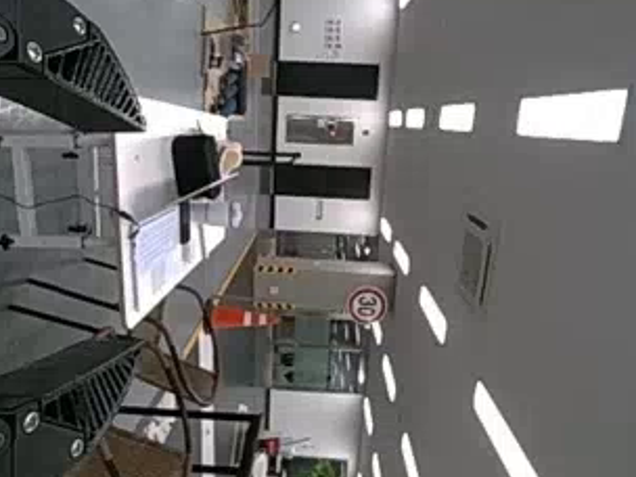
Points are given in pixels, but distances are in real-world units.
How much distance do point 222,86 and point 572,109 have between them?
3496 millimetres

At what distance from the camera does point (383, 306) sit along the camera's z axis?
520.6 cm

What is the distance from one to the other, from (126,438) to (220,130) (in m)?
1.331

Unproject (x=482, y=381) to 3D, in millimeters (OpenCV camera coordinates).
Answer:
(1479, 1300, 4145)

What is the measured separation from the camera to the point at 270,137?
10.034m

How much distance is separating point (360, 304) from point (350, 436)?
696.4cm

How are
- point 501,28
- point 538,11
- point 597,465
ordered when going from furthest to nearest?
1. point 501,28
2. point 538,11
3. point 597,465

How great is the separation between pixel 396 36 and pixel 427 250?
5474 mm

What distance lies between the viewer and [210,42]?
14.559 feet

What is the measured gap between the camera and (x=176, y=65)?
3.594 meters

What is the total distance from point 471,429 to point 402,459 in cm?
280.5

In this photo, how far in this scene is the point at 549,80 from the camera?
10.664ft

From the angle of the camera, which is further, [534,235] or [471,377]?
[471,377]

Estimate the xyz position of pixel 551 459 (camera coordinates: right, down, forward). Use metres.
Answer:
(1.499, 1.426, 2.955)

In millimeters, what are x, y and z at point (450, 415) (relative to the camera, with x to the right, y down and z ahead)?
(1427, 1914, 4935)

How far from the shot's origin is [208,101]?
4.519 meters

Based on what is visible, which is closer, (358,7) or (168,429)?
(168,429)

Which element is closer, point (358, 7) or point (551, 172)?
point (551, 172)

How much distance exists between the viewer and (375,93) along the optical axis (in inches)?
388.93

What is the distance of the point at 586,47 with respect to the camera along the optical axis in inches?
110.81

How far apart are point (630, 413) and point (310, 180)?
8440mm

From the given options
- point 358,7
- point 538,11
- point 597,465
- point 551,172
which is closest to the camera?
point 597,465

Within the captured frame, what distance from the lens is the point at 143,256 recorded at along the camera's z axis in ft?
3.940
